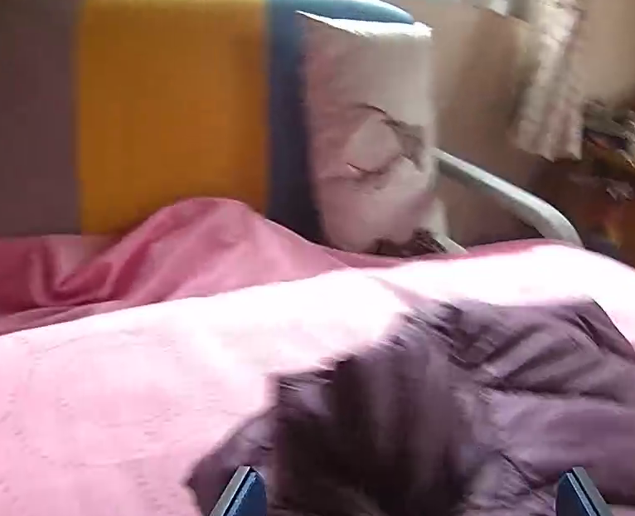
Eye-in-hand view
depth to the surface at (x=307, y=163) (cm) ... 109.7
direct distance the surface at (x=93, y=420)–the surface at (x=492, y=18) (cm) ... 171.1
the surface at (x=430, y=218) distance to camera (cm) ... 112.9
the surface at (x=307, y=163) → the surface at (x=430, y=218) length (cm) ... 29.9
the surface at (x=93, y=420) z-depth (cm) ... 32.7
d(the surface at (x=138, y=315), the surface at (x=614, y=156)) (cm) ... 177.0
